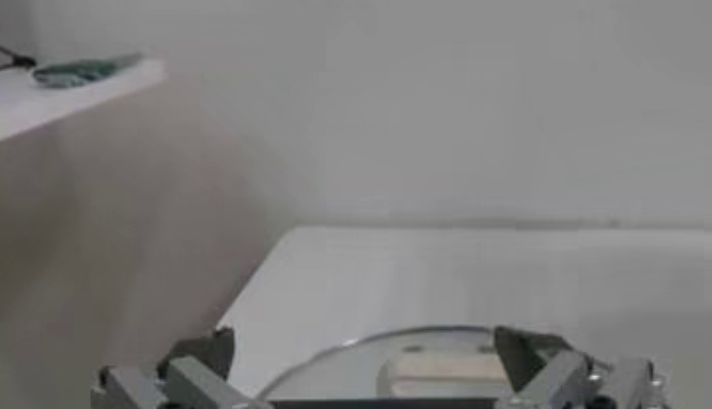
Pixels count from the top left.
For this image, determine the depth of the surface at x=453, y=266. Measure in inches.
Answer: Around 25 inches
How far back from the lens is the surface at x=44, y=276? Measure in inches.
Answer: Around 34 inches
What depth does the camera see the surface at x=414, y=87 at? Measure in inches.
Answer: Around 27 inches
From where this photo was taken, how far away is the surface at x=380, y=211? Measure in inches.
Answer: Around 29 inches
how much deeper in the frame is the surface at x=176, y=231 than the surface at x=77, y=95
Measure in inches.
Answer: Around 13 inches
